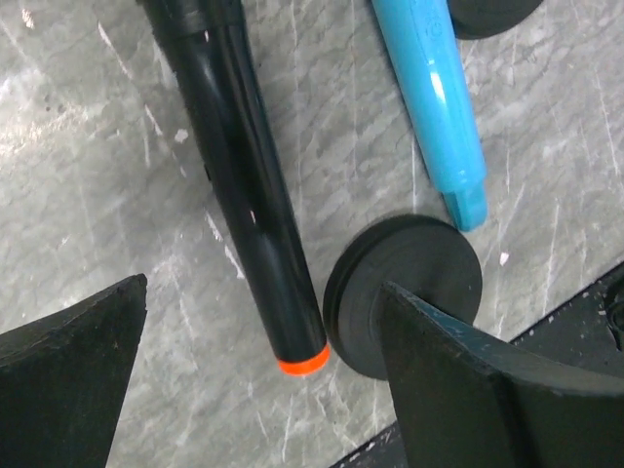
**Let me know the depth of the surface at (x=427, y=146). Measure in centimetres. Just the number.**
24.9

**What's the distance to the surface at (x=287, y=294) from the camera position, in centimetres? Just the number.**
22.4

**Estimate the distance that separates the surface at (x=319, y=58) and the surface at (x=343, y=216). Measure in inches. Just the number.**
3.6

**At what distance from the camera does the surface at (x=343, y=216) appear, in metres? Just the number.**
0.261

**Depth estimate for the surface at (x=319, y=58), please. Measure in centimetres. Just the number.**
23.0

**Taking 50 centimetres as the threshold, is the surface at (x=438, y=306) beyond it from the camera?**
nope

